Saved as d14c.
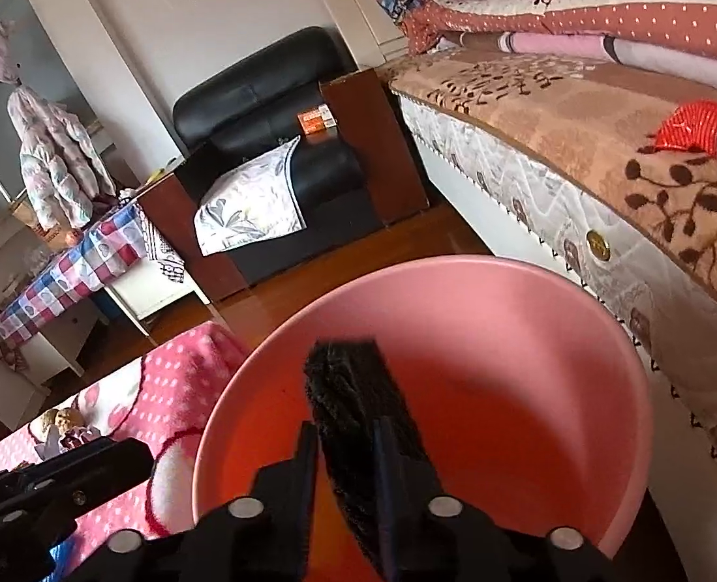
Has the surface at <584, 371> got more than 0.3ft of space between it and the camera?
Yep

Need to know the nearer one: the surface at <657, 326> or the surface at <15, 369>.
The surface at <657, 326>

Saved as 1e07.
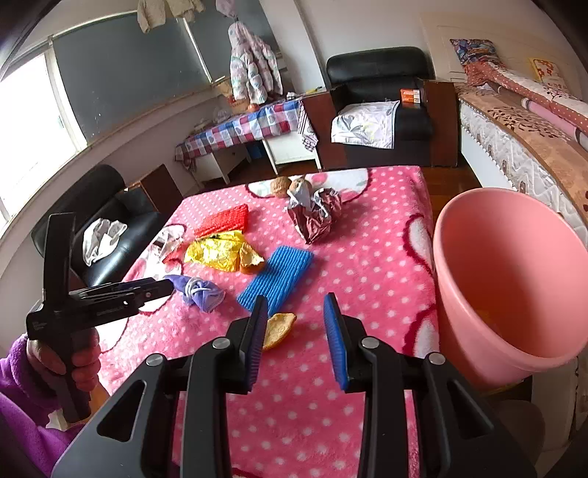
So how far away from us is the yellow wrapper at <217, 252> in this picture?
1.0ft

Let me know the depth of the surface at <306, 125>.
4.2ft

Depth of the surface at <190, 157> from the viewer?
5.9ft

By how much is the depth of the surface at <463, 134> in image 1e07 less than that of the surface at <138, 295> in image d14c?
2.0ft

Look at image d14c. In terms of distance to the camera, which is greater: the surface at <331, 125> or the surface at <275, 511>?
The surface at <331, 125>

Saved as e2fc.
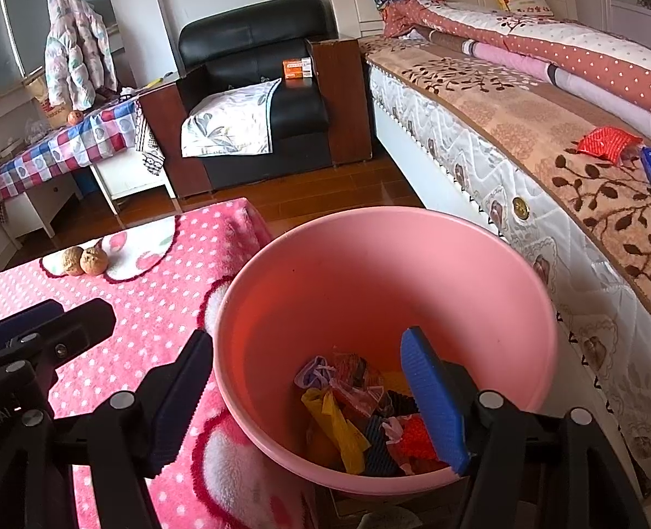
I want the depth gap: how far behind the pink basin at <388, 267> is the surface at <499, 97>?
0.8ft

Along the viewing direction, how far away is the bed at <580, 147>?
1.1ft

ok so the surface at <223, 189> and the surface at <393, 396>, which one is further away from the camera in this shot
The surface at <223, 189>

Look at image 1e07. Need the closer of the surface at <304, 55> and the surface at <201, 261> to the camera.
The surface at <201, 261>

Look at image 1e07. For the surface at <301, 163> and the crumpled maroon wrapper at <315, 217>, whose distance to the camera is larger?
The surface at <301, 163>

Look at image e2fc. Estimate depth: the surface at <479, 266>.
0.8ft

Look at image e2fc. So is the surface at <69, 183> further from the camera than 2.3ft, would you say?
Yep

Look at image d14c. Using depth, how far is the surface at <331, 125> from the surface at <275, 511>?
5.2ft

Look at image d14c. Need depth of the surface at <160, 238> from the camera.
4.3ft

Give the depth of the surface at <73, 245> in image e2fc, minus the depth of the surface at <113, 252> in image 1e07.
1.7ft

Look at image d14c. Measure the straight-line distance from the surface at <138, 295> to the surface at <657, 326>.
5.6ft

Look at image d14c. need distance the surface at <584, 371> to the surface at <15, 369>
7.9ft

